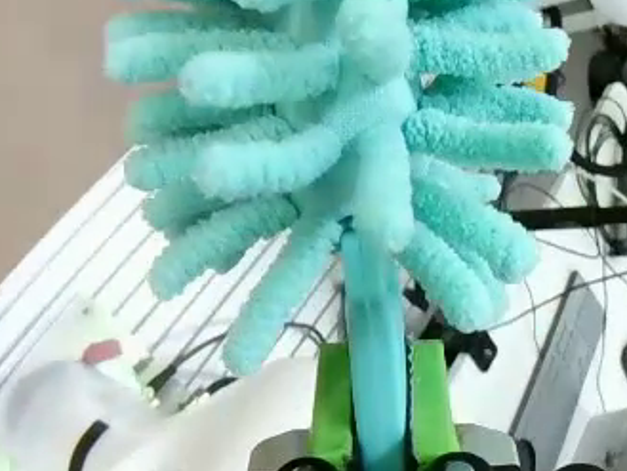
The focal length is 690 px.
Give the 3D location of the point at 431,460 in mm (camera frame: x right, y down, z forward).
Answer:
(20, 38, 112)

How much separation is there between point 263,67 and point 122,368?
64.1 centimetres

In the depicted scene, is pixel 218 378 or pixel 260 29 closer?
pixel 260 29

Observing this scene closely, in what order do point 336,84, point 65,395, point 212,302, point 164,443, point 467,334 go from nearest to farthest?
point 336,84 → point 164,443 → point 65,395 → point 212,302 → point 467,334

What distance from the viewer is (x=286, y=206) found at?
112 millimetres

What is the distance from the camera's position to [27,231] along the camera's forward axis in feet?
1.687

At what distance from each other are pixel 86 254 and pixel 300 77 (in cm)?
64.5

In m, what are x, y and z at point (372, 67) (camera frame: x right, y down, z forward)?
(0.008, -0.023, 0.094)

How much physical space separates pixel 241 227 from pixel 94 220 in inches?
24.85

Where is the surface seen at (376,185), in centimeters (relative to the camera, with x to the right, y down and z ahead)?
(0.9, -0.7, 10.0)

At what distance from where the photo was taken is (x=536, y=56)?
0.106 meters

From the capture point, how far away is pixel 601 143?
114.6 cm

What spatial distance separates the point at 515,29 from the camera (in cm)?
10.7

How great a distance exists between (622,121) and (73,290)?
100.3 centimetres

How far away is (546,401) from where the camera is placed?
1.011m

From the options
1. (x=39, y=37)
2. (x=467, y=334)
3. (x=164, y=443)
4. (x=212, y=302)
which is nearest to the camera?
(x=164, y=443)

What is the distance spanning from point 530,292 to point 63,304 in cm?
66.7

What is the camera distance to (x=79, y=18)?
537 mm

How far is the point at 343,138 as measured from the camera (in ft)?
0.331

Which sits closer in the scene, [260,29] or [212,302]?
[260,29]

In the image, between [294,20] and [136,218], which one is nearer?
[294,20]

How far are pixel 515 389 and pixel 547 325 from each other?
123 millimetres

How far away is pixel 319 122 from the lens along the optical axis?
101 mm
